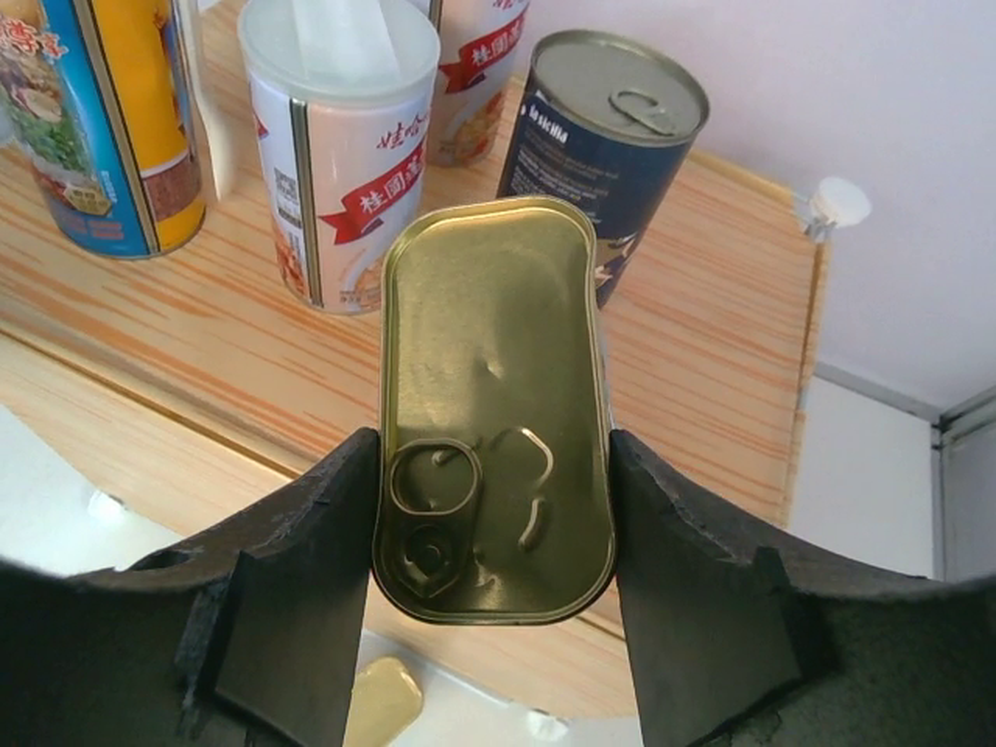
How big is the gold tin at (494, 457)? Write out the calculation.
Real span ~ 9.4 cm
Endpoints: (494, 203), (494, 623)
Apparent span = 623 - 203 = 420 px
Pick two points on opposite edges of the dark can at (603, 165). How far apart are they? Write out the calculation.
Real span ~ 6.6 cm
Endpoints: (519, 120), (661, 197)
Apparent span = sqrt((661 - 519)**2 + (197 - 120)**2) = 162 px
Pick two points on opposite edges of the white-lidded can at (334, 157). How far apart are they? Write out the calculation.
Real span ~ 6.0 cm
Endpoints: (260, 157), (424, 157)
Apparent span = 424 - 260 = 164 px
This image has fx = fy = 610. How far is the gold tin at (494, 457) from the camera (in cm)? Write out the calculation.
Depth = focal length * real span / apparent span = 610 * 9.4 / 420 = 13.7 cm
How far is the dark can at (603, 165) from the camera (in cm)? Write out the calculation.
Depth = focal length * real span / apparent span = 610 * 6.6 / 162 = 24.9 cm
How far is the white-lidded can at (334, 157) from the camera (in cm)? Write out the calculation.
Depth = focal length * real span / apparent span = 610 * 6.0 / 164 = 22.3 cm
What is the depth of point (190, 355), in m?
0.256
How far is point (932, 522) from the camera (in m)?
0.653
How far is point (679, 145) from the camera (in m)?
0.231
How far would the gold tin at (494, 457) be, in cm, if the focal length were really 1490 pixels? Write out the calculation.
Depth = focal length * real span / apparent span = 1490 * 9.4 / 420 = 33.3 cm
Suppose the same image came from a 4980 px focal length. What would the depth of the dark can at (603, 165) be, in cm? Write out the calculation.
Depth = focal length * real span / apparent span = 4980 * 6.6 / 162 = 202.9 cm
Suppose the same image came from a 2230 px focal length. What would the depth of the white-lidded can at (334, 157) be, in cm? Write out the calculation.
Depth = focal length * real span / apparent span = 2230 * 6.0 / 164 = 81.6 cm
